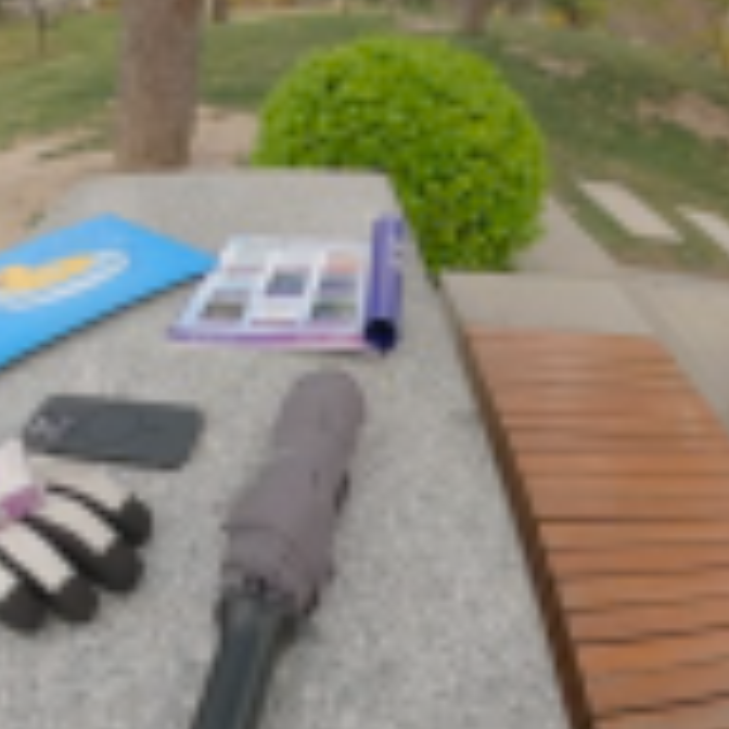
- Find the difference in distance from the camera, the point at <649, 535> versus the point at <596, 694>. (in inches)
- Roughly 9.5 in.
- From the camera, how far is the point at <178, 634> in inches?
- Roughly 14.0 in.
- Camera-to-point at <664, 489> range in inches?
- Roughly 40.7 in.
- depth from camera for the point at <239, 299>
(in inches)
- Roughly 28.3 in.
- Range to the point at <41, 246> in inches?
- Roughly 30.6 in.
- Find the real distance, not the image one, between the point at <596, 694> and the point at <239, 299>. (in inches)
- Roughly 24.6 in.
- Depth estimate for the point at <717, 277>, please. (in inches)
- Roughly 123.2 in.
